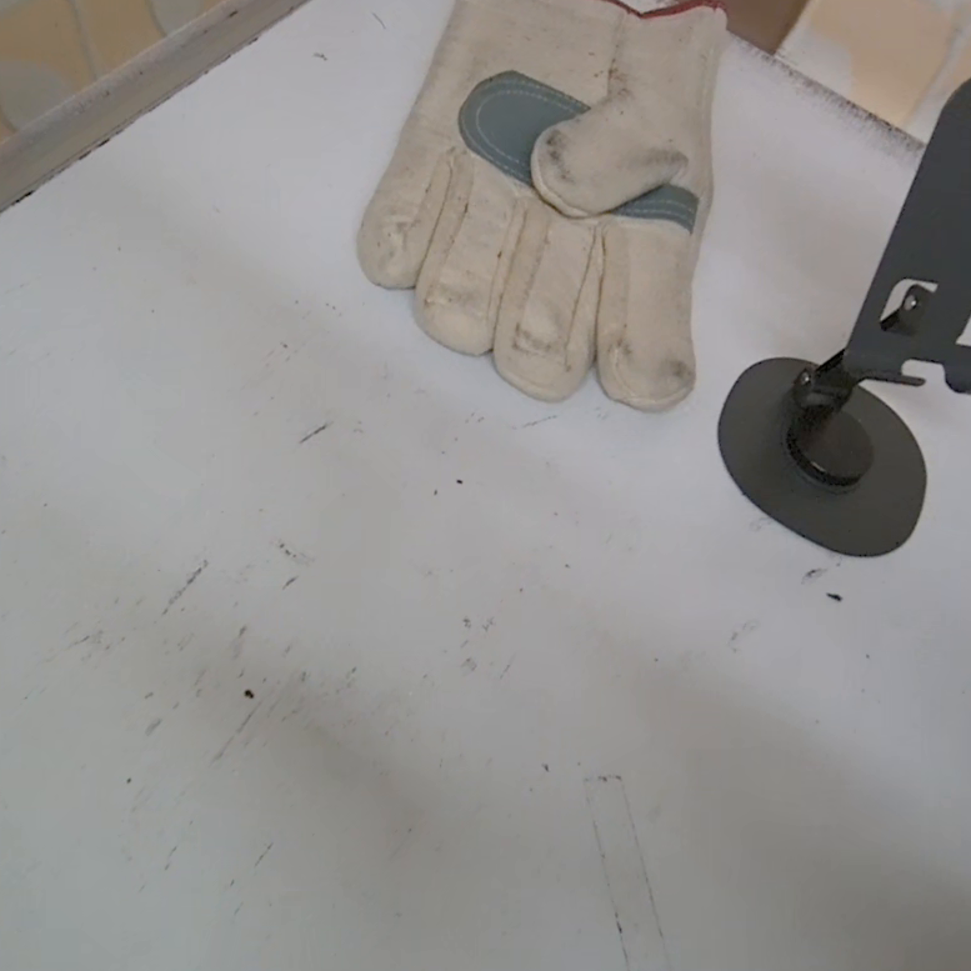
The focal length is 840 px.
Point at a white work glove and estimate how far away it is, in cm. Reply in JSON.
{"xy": [536, 211], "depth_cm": 33.7}
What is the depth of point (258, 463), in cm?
28.0
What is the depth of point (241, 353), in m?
0.30
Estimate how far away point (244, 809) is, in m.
0.23
